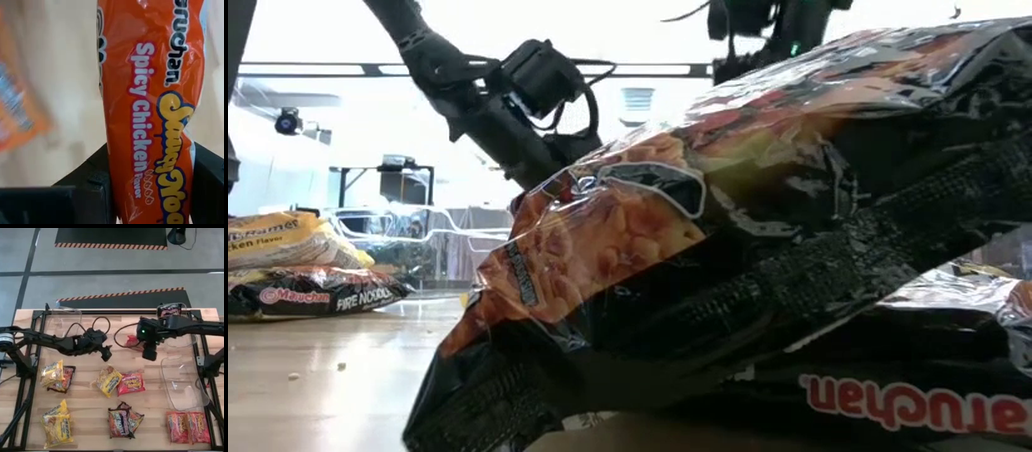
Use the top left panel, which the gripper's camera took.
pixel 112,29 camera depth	2 in.
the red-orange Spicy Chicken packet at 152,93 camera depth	2 in.
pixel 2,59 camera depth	10 in.
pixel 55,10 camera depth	10 in.
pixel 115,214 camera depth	3 in.
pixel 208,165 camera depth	3 in.
